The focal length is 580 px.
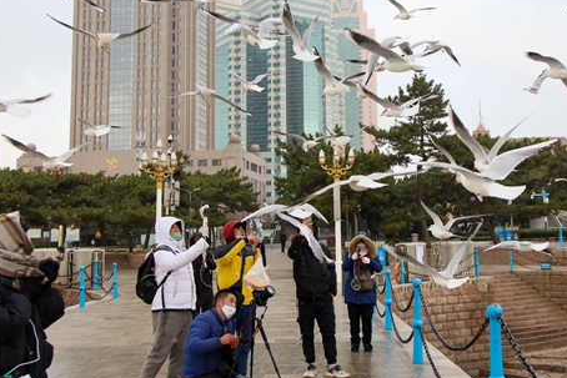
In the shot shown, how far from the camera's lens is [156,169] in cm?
1736

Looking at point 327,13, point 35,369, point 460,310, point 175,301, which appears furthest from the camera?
point 327,13

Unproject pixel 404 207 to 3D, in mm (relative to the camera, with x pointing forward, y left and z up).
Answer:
(23602, -5029, -776)

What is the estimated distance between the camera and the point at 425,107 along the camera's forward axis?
2321 centimetres

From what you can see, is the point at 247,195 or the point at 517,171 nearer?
the point at 517,171

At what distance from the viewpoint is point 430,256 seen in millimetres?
18891

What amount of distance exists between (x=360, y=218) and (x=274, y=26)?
19.2 meters

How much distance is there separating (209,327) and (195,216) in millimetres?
27653

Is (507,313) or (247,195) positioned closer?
(507,313)

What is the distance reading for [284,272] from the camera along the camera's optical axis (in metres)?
22.3

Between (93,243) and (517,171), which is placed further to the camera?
(93,243)

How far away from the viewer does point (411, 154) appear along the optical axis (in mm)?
23474

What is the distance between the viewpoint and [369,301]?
6787mm

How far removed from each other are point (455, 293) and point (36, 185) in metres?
21.5

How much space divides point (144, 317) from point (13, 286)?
8.52 metres

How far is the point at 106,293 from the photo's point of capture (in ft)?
50.6

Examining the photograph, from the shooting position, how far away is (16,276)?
280 cm

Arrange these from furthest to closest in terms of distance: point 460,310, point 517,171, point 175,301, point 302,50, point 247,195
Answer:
point 247,195, point 517,171, point 460,310, point 302,50, point 175,301

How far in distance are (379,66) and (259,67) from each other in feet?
197

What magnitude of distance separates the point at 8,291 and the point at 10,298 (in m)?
0.04

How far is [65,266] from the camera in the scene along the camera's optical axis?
17446mm

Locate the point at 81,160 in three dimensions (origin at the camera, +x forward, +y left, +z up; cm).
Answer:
(7100, 2345, 350)

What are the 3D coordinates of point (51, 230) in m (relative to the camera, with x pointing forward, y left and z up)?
(34.94, 13.09, -2.29)
